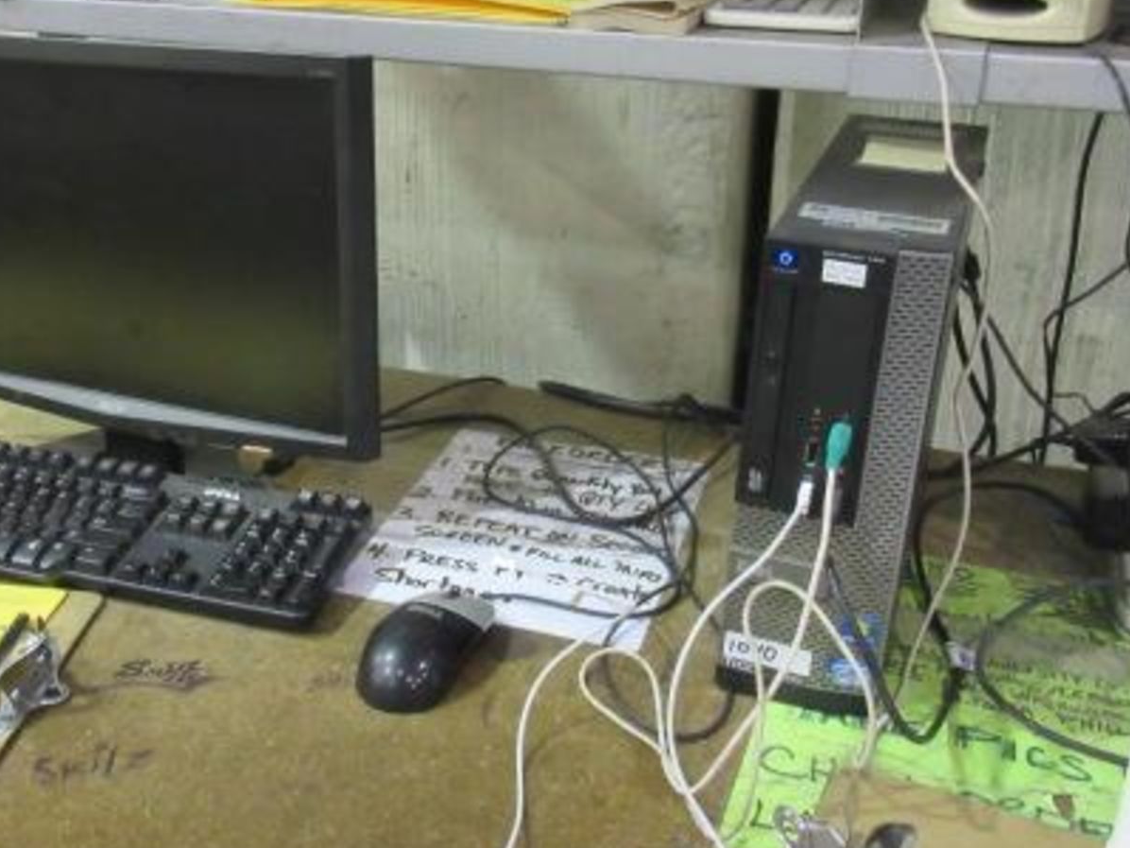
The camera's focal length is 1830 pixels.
**Tell me: the black keyboard at x=89, y=525 or the handwritten note at x=978, y=732, which is nearer the camera? Tell me briefly.**
Looks like the handwritten note.

